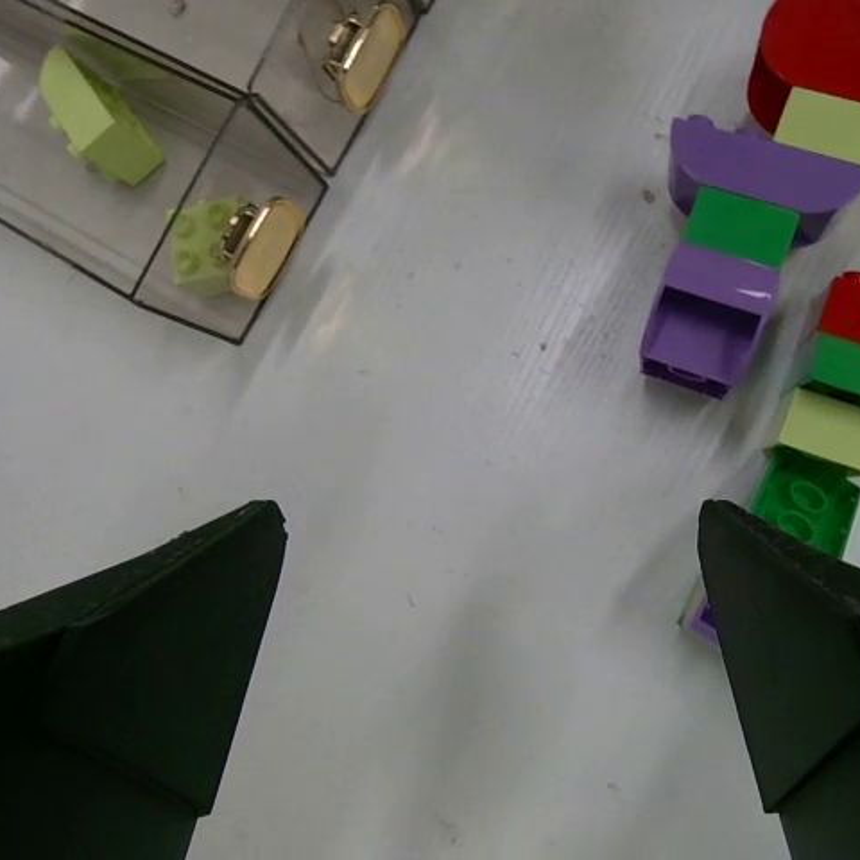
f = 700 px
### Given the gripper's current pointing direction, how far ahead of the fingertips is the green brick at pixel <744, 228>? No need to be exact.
Roughly 10 centimeters ahead of the tips.

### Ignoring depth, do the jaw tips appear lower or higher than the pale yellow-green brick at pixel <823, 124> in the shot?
In the shot, the jaw tips appear lower than the pale yellow-green brick at pixel <823, 124>.

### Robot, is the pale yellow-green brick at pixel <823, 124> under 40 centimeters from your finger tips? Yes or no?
yes

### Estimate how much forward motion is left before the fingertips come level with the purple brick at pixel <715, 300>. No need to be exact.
Approximately 8 centimeters.

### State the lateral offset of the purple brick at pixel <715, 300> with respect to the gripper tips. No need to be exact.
Something like 6 centimeters right.

